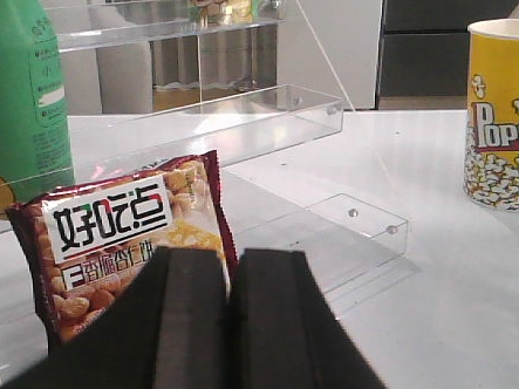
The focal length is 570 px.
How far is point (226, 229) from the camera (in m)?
0.406
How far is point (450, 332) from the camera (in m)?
0.411
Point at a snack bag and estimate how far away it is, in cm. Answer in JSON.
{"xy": [122, 245], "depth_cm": 35.3}
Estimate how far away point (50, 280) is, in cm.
33.2
